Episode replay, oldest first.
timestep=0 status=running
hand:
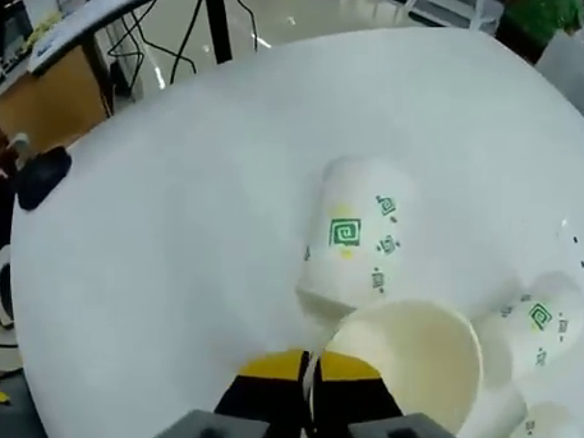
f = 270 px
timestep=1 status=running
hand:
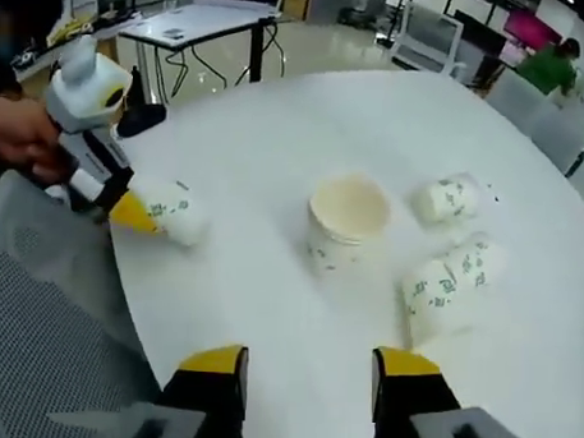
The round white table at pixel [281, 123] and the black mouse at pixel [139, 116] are 0.265 metres apart.
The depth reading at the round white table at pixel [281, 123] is 0.458 metres.
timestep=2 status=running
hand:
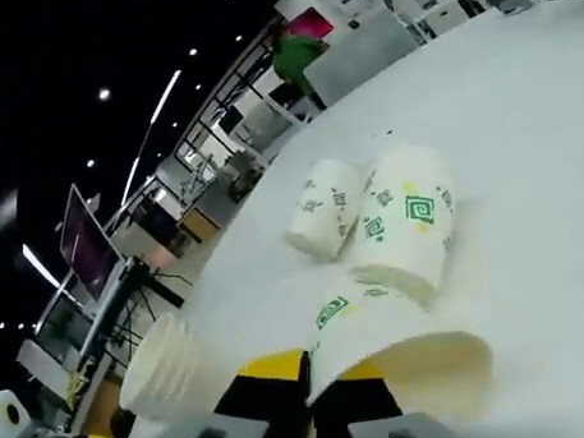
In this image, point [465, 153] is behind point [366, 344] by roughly 0.131 metres.
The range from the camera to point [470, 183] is 0.179 metres.
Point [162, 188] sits 5.404 metres from the camera.
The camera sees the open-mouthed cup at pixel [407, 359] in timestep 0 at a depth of 0.125 metres.
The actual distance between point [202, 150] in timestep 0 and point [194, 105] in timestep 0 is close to 0.083 metres.
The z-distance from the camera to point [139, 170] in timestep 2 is 5.401 metres.
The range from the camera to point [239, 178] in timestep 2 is 5.335 metres.
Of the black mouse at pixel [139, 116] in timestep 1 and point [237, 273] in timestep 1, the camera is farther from the black mouse at pixel [139, 116] in timestep 1.
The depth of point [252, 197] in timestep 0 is 0.224 metres.
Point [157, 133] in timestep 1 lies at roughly 0.414 metres from the camera.
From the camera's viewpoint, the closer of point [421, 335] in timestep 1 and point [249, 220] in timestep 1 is point [421, 335] in timestep 1.
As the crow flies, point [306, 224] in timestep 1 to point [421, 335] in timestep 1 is 0.185 metres.
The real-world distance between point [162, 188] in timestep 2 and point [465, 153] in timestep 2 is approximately 6.032 metres.
